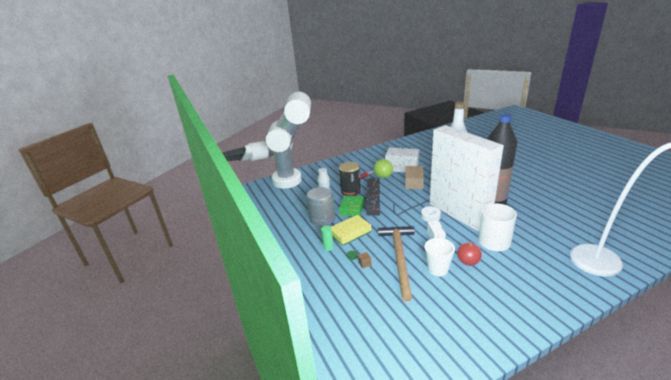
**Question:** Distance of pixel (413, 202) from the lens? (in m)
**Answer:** Pixel (413, 202) has a depth from the camera of 1.34 m.

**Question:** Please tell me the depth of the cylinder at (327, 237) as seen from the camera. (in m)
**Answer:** The distance from the camera to the cylinder at (327, 237) is 1.12 m.

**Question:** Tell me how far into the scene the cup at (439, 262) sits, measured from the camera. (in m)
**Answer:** The photo places the cup at (439, 262) at a depth of 0.99 m.

